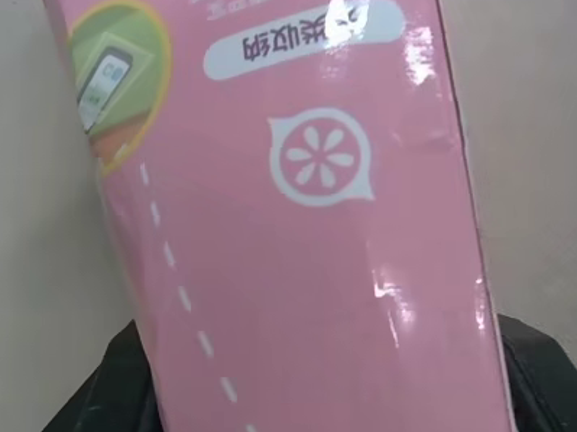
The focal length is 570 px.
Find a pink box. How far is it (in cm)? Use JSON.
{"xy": [302, 301], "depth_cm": 6.1}
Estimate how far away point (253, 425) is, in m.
0.06
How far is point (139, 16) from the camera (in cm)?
6.7
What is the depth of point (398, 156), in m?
0.06
